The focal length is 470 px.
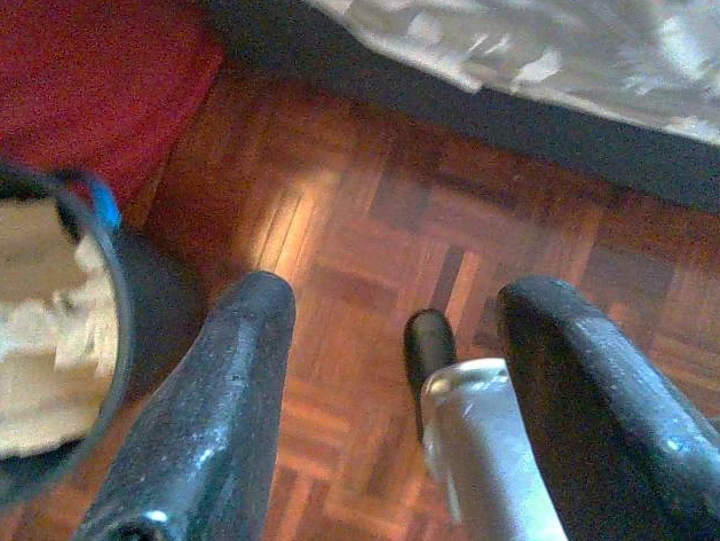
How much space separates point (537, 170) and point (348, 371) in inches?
15.74

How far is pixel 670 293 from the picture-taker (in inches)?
25.92

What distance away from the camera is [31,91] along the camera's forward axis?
0.417 m

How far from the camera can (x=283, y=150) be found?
680mm

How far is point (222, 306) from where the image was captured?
81 millimetres

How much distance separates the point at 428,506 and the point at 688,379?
0.414 m

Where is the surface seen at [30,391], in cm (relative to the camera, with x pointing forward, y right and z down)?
(49.9, -35.8, 13.1)

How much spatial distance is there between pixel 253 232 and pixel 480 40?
1.326ft

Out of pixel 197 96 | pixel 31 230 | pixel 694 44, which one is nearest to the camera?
pixel 694 44

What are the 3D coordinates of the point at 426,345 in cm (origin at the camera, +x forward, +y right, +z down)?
(63.1, 9.0, 10.3)

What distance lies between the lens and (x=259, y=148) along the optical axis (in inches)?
26.81

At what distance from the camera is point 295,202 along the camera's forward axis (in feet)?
2.221

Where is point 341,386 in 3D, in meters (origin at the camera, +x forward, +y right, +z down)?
(0.662, -0.027, 0.167)

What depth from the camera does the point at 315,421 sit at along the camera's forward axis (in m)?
0.660

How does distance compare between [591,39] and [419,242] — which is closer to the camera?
[591,39]

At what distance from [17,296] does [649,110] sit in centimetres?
65.1

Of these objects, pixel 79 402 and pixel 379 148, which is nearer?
pixel 79 402

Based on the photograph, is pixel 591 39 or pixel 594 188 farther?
pixel 594 188

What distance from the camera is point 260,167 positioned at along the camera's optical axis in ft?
2.230

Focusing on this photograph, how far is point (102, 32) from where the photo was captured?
44.6cm

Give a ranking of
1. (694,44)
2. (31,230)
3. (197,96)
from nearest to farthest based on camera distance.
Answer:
(694,44), (31,230), (197,96)

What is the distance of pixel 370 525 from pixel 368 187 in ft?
1.582

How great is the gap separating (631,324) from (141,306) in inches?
25.08
